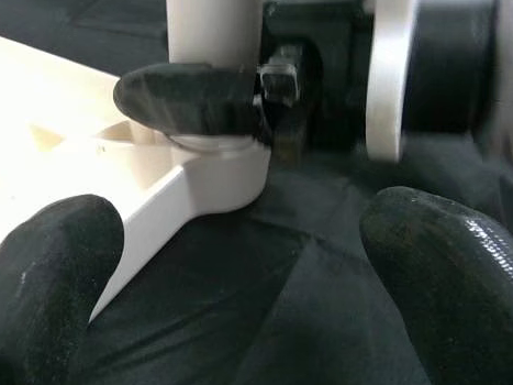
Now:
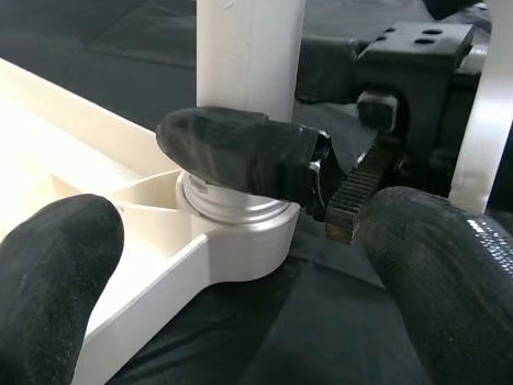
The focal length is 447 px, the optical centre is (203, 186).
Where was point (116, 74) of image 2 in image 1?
[104, 47]
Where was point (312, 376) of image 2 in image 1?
[317, 361]
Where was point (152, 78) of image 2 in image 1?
[141, 51]
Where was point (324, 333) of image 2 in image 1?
[329, 315]
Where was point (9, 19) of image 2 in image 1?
out of view
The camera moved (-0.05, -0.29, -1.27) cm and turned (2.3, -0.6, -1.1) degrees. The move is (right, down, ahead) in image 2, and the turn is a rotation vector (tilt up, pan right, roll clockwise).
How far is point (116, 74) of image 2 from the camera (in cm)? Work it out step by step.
Same point in image 1: (104, 47)
Lens distortion: small
Corrected for the turn = (104, 47) rotated by (-2.3, 0.6, 1.1) degrees = (112, 65)
Parallax in y = 65 − 74 = -9 px, too small to triangulate
Depth by eye ≈ 32.2 cm
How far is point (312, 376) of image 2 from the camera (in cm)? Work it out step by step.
Same point in image 1: (317, 361)
Lens distortion: small
Corrected for the turn = (317, 361) rotated by (-2.3, 0.6, 1.1) degrees = (320, 385)
Parallax in y = 385 − 376 = 9 px, too small to triangulate
Depth by eye ≈ 15.5 cm
